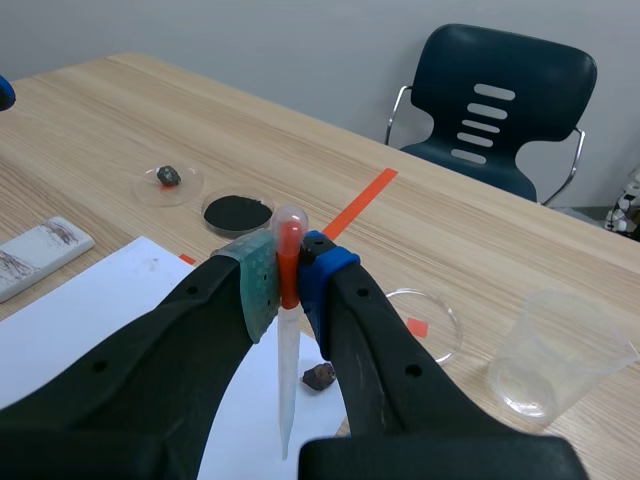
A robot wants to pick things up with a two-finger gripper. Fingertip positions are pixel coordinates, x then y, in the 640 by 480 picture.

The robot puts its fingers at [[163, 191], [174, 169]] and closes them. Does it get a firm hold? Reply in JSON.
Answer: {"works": true}

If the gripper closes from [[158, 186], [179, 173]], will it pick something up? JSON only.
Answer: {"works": true}

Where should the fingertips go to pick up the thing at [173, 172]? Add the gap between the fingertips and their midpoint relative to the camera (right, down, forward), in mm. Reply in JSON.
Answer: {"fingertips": [[154, 192], [181, 168]], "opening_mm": 61, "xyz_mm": [-210, -78, 522]}

